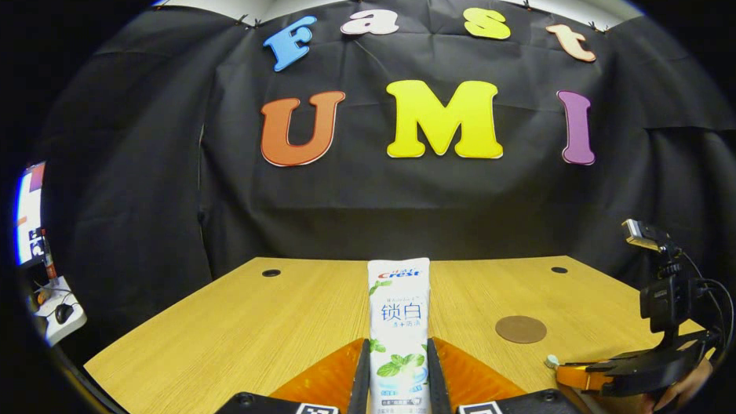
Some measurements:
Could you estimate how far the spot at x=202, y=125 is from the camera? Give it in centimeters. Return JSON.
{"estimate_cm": 71.9}
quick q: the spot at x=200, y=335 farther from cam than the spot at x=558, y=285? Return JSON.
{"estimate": false}
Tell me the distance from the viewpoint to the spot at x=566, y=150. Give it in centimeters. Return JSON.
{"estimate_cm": 57.6}
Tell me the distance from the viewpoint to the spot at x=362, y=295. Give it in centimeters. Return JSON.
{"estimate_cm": 49.5}
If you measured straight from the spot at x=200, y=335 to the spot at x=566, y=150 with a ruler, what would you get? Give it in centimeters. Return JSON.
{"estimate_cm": 104.2}
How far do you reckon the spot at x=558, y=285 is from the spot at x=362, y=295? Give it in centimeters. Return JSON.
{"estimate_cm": 46.4}
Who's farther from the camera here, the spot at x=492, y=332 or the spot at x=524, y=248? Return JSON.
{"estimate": "spot at x=524, y=248"}
